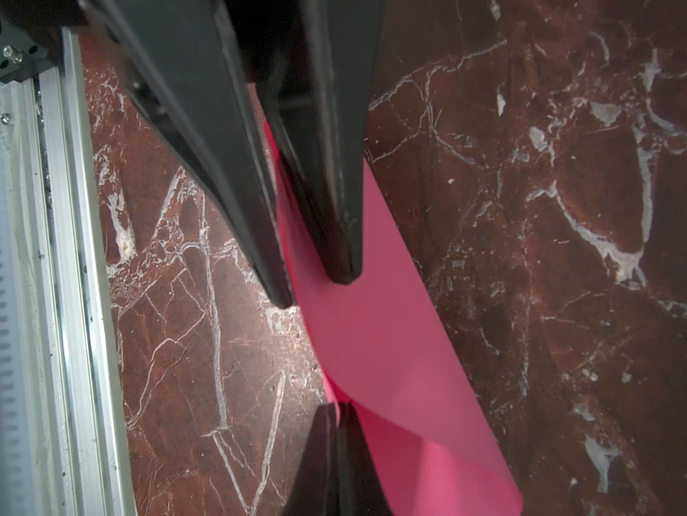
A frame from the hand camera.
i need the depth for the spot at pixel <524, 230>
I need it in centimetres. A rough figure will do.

16 cm

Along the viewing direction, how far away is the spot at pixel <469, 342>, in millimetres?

167 mm

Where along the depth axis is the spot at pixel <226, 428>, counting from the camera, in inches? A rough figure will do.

8 in

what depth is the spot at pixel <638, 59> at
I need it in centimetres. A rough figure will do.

15 cm

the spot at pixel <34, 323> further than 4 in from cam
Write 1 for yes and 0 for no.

1

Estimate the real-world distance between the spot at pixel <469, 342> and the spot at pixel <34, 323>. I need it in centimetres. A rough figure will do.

34 cm

